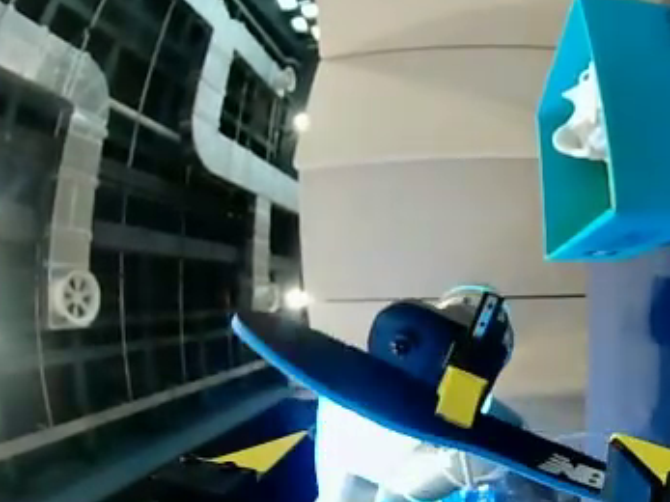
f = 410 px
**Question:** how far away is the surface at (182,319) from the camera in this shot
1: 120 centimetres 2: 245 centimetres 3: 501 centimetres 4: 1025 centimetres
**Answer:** 3

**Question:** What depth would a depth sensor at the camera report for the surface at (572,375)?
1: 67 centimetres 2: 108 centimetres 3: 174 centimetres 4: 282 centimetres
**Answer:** 3

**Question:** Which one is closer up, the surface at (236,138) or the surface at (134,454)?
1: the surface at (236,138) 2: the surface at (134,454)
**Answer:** 2

